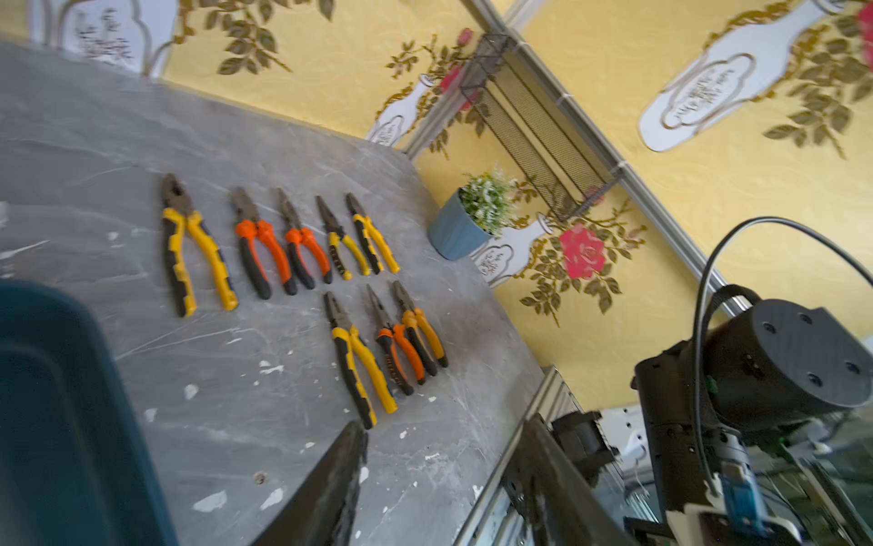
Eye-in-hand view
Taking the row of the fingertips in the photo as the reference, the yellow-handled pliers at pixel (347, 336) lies above it.
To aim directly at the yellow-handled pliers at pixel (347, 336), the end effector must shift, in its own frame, down.
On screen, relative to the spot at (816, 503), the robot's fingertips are higher.
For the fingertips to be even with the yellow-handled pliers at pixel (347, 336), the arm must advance 10 in.
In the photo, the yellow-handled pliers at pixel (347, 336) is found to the left of the gripper.
